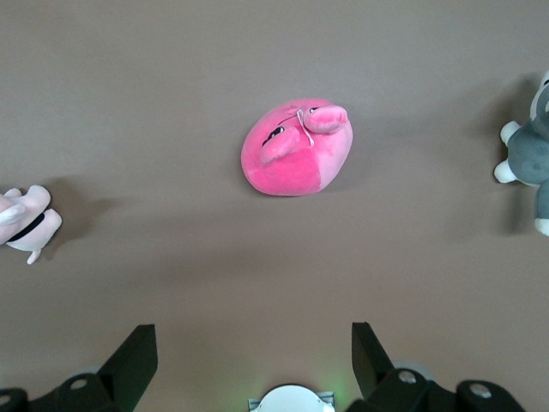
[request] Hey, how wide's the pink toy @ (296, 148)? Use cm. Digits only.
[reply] 17.1
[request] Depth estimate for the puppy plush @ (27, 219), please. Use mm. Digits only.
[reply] 565
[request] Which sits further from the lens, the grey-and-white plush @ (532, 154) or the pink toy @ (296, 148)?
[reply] grey-and-white plush
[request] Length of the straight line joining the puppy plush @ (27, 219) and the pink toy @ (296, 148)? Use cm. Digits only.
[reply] 47.9
